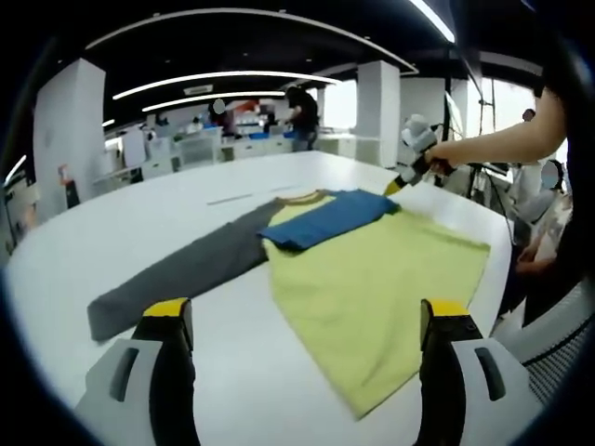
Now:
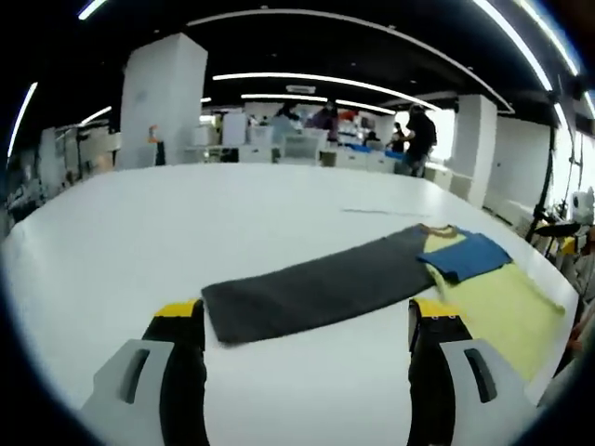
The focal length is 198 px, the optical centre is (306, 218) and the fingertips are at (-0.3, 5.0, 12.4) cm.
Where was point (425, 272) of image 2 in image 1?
[259, 248]
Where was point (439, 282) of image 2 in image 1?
[272, 254]
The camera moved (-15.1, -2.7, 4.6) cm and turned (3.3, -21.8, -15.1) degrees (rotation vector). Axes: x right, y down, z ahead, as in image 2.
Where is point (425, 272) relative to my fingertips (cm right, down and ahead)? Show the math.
Match in image 1: (259, 248)
Lens distortion: too large to triangulate
Depth ≈ 26.1 cm
Right of the camera ≈ 18.7 cm
Down from the camera ≈ 8.5 cm
From the fingertips = (right, down, depth) − fingertips = (18.7, 8.5, 26.1) − (-0.3, 5.0, 12.4) = (19.0, 3.5, 13.7) cm
Between the fingers? no
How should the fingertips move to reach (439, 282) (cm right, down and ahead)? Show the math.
Match in image 1: (272, 254)
Lens distortion: too large to triangulate
Depth ≈ 23.1 cm
Right of the camera ≈ 19.5 cm
Down from the camera ≈ 9.3 cm
From the fingertips = (right, down, depth) − fingertips = (19.5, 9.3, 23.1) − (-0.3, 5.0, 12.4) = (19.8, 4.3, 10.7) cm
Between the fingers? no
